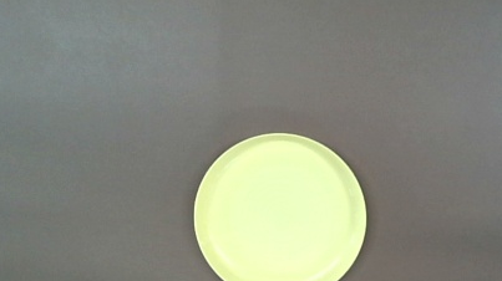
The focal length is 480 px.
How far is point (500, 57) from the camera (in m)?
0.496
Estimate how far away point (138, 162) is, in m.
0.517
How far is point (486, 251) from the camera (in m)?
0.535
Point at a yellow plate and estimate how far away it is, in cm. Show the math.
Location: (279, 218)
Edge pixels: (194, 217), (365, 217)
Apparent size = 365 - 194 = 171 px
Physical size ≈ 18.3 cm
Distance from the camera = focal length × physical size / apparent size = 480 × 18.3 / 171 = 51.4 cm
